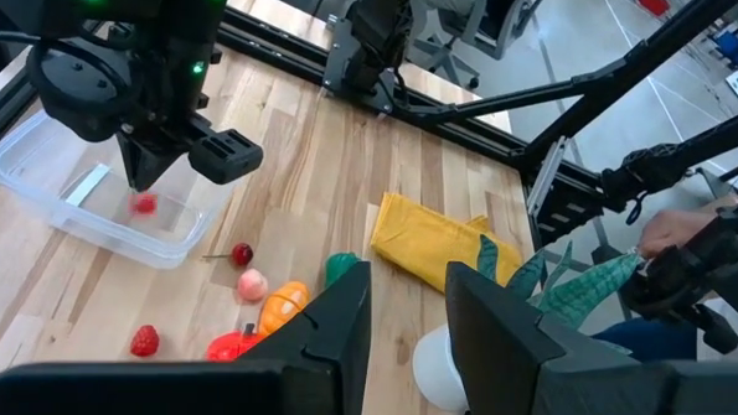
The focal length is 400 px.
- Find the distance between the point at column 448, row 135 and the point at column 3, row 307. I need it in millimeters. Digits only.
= 640
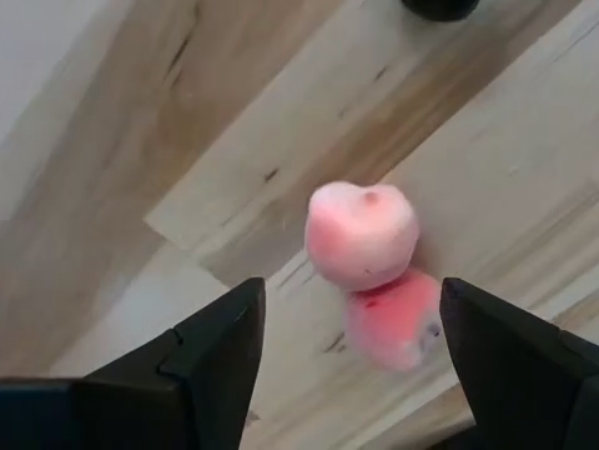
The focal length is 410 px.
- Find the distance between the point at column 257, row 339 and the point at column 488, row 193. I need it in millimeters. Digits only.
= 85
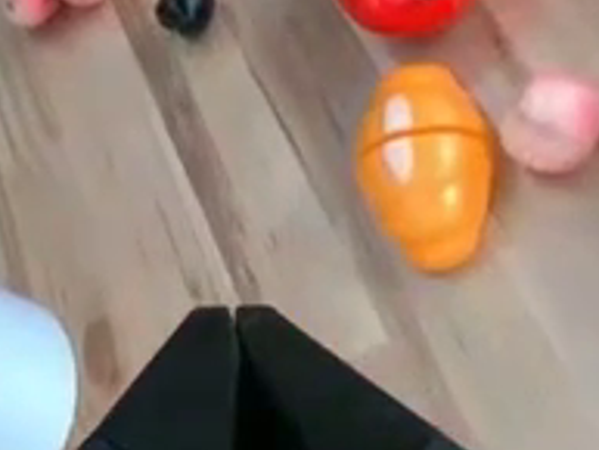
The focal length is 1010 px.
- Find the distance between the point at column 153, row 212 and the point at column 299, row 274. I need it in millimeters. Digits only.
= 77
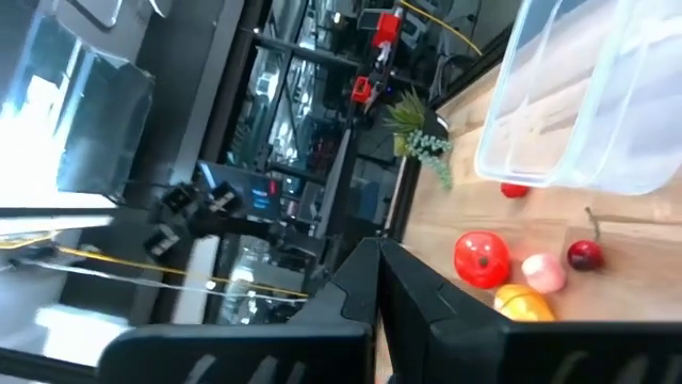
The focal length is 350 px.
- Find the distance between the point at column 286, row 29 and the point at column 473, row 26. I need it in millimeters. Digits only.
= 1999
